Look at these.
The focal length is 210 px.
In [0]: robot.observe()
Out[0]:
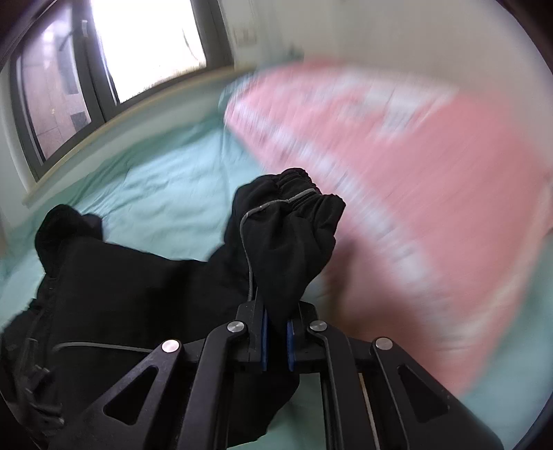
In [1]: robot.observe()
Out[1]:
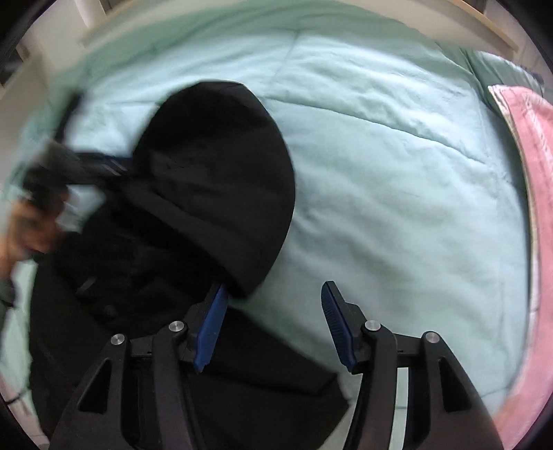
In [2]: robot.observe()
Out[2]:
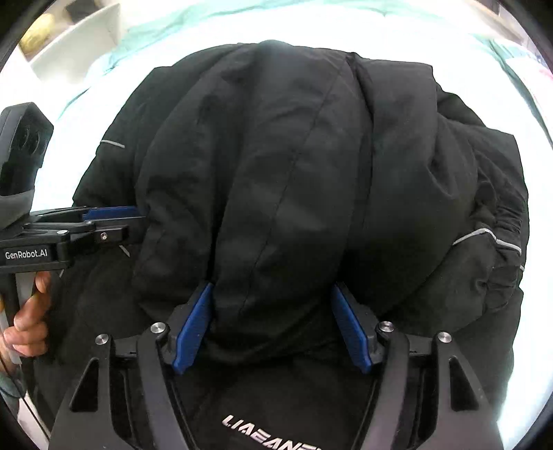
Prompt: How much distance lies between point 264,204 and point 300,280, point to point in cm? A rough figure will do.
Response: 4 cm.

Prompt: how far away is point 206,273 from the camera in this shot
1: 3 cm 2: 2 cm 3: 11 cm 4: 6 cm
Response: 3

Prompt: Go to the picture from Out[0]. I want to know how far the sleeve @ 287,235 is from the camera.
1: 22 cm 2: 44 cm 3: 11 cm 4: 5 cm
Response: 3

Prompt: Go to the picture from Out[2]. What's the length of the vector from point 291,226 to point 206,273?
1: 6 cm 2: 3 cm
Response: 1

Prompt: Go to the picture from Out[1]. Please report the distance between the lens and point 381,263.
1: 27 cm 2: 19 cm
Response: 2

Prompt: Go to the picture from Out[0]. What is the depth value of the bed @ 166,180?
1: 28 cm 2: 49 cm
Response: 2

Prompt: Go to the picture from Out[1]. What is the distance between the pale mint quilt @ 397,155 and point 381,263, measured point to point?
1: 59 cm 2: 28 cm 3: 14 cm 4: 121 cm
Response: 3

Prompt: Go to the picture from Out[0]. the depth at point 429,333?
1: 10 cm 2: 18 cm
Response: 1

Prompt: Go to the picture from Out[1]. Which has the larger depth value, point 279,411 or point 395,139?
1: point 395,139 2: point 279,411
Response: 1

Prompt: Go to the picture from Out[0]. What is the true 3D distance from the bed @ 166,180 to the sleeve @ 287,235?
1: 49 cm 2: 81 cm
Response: 1

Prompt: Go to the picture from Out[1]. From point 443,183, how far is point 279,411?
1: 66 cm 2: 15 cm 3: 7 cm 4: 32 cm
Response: 4

